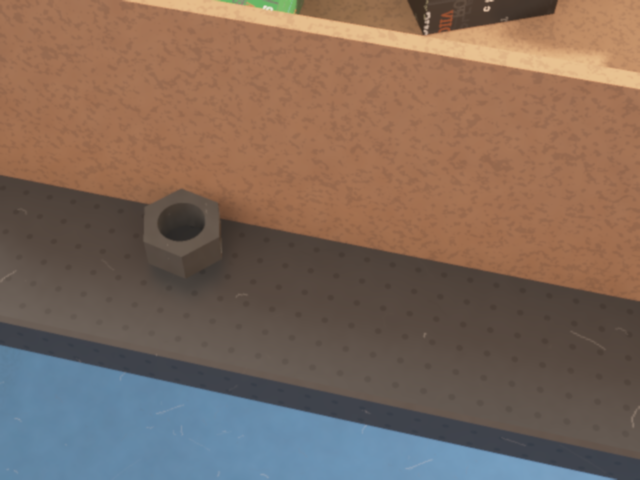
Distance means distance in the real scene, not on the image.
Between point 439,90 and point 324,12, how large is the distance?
19.0 cm

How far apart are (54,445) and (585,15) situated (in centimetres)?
88.4

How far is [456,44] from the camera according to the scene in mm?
315

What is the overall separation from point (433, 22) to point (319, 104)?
0.162m

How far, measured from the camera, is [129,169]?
0.405m

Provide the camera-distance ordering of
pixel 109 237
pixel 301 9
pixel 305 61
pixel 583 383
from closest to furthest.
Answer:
pixel 305 61 < pixel 583 383 < pixel 109 237 < pixel 301 9

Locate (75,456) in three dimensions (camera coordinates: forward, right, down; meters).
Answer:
(1.136, -0.302, 0.267)

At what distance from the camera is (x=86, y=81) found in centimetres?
36.5

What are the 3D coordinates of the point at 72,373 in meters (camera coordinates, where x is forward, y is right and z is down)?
(1.201, -0.323, 0.174)

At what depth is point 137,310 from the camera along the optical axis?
391 millimetres

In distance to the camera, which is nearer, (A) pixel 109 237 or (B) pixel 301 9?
(A) pixel 109 237

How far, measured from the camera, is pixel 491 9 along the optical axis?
48.4 cm

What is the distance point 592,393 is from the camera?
372 mm

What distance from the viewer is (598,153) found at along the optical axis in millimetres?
332

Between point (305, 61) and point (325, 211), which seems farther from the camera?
point (325, 211)

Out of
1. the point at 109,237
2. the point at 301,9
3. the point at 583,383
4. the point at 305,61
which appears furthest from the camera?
the point at 301,9

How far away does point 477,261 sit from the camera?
15.81 inches

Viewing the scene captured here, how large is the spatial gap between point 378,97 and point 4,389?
3.228 feet

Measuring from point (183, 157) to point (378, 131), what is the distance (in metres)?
0.090

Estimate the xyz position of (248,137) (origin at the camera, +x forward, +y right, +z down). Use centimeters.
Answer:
(37.0, -2.9, -4.1)

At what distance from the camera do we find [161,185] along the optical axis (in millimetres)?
410

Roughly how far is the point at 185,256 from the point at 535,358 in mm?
152
